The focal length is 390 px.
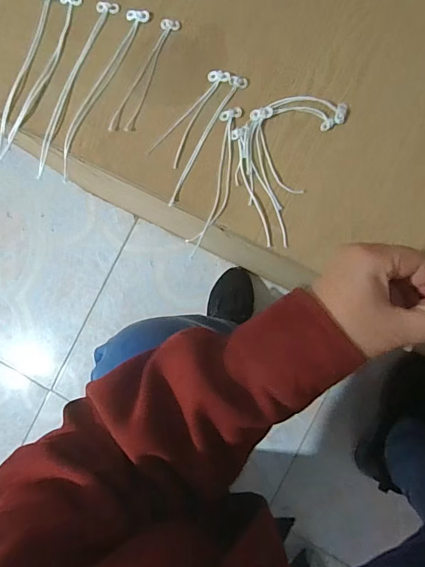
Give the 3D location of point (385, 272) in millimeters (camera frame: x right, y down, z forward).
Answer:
(110, -7, 249)

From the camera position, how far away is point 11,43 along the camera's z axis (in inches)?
17.56

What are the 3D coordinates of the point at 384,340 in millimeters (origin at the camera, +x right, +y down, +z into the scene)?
(107, 36, 244)

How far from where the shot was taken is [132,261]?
0.822 meters

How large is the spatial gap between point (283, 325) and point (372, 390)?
0.573m

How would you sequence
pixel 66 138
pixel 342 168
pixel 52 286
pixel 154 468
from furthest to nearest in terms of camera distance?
pixel 52 286 > pixel 66 138 > pixel 342 168 > pixel 154 468

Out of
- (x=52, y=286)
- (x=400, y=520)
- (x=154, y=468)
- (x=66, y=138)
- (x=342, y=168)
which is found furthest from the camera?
(x=52, y=286)

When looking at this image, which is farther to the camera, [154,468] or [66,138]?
[66,138]

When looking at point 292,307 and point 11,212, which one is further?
point 11,212

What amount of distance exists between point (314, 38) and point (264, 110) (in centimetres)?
8.8

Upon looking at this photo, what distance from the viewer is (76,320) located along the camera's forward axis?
2.747 ft

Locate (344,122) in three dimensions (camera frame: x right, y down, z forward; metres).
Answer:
(0.129, -0.158, 0.384)

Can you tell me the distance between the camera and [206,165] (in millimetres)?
402

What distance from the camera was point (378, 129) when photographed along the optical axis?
38.0 centimetres

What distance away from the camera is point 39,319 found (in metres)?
0.846

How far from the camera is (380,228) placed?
1.222 feet

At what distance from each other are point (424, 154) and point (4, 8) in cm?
48.3

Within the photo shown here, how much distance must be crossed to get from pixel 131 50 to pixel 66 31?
81 mm

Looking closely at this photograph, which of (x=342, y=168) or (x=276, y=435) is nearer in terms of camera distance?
(x=342, y=168)

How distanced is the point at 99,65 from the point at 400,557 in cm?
59.1

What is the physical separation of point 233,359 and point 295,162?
0.224m

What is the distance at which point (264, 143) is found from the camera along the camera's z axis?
1.289ft

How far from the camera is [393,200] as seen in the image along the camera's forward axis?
14.67 inches
